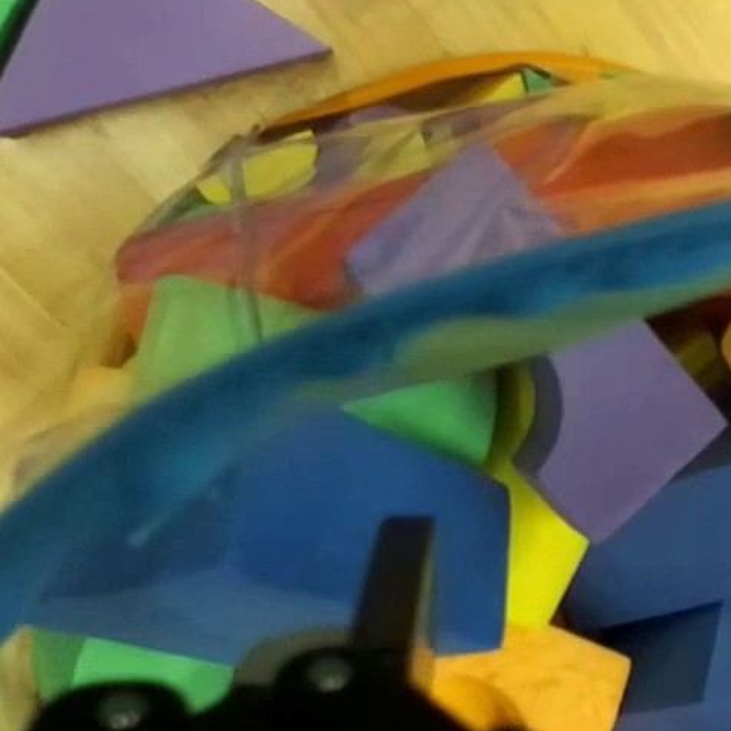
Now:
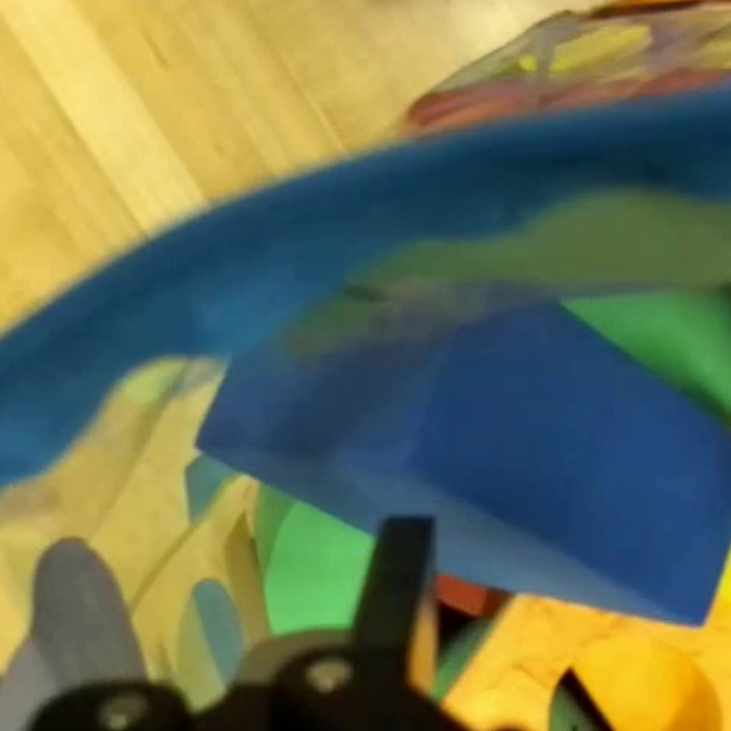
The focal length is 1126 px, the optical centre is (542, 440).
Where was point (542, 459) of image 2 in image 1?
[344, 536]
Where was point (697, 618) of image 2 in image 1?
[495, 642]
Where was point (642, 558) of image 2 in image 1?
[442, 600]
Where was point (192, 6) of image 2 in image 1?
out of view
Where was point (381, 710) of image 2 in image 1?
on the gripper
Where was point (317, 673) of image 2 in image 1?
on the gripper
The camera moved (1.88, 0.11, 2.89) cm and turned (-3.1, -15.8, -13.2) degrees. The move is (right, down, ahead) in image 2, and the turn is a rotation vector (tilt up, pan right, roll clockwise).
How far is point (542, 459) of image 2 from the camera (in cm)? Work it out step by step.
Match in image 1: (344, 536)
Lens distortion: small
Corrected for the turn = (344, 536) rotated by (3.1, 15.8, 13.2) degrees = (645, 463)
Shift in x = 645 - 542 = 103 px
Pixels from centre = 645 - 542 = 103 px
Depth = (focal length * move right - pixels from centre * move ahead) / shift = (1126 * 1.88 - 103 * 2.89) / 103 = (2116.88 - 297.67) / 103 = 1819.21 / 103 = 17.7 cm
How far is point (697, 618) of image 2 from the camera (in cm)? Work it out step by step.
Match in image 1: (495, 642)
Lens distortion: small
Corrected for the turn = (495, 642) rotated by (3.1, 15.8, 13.2) degrees = (768, 603)
Shift in x = 768 - 697 = 71 px
Pixels from centre = 768 - 542 = 226 px
Depth = (focal length * move right - pixels from centre * move ahead) / shift = (1126 * 1.88 - 226 * 2.89) / 71 = (2116.88 - 653.14) / 71 = 1463.74 / 71 = 20.6 cm
